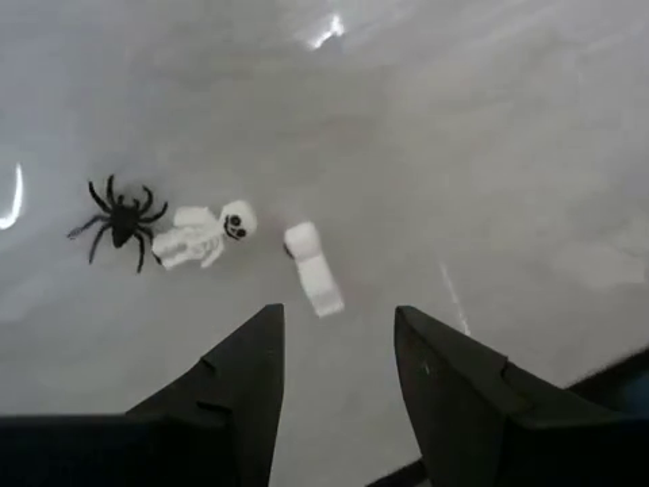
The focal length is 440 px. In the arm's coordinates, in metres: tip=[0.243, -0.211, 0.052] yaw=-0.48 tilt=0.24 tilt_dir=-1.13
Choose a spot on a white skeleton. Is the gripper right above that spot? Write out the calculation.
White skeleton: pixel (204, 234)
Where the gripper would land: (299, 227)
Offset right in the image: about -0.034 m
Offset up in the image: about 0.004 m
Image right, in the arm's axes = (cos(yaw), sin(yaw)) = (cos(-0.48), sin(-0.48)) = (0.887, -0.462)
Image up, in the arm's axes = (-sin(yaw), cos(yaw)) = (0.462, 0.887)
Move = offset right * image right + offset up * image up = -0.034 * (0.887, -0.462) + 0.004 * (0.462, 0.887) = (-0.028, 0.019) m
Goal = tip + move = (0.243, -0.211) + (-0.028, 0.019) = (0.215, -0.192) m
Length of the move = sqrt((-0.028)^2 + 0.019^2) = 0.034 m
Lined up (within 0.02 m)? 0.034 >= 0.02, so no
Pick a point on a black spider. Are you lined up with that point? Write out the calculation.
Black spider: pixel (119, 223)
Where the gripper would land: (299, 227)
Offset right in the image: about -0.061 m
Offset up in the image: about 0.007 m
Image right, in the arm's axes = (cos(yaw), sin(yaw)) = (cos(-0.48), sin(-0.48)) = (0.887, -0.462)
Image up, in the arm's axes = (-sin(yaw), cos(yaw)) = (0.462, 0.887)
Move = offset right * image right + offset up * image up = -0.061 * (0.887, -0.462) + 0.007 * (0.462, 0.887) = (-0.051, 0.034) m
Goal = tip + move = (0.243, -0.211) + (-0.051, 0.034) = (0.192, -0.177) m
Length of the move = sqrt((-0.051)^2 + 0.034^2) = 0.061 m
Lined up (within 0.02 m)? 0.061 >= 0.02, so no
